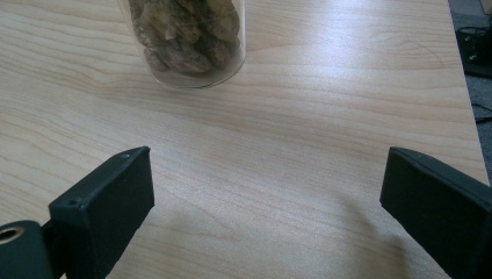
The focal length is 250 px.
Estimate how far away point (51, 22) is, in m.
0.190
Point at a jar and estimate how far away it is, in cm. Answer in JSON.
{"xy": [188, 31], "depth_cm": 12.0}
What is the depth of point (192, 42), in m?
0.126
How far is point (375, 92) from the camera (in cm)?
14.5
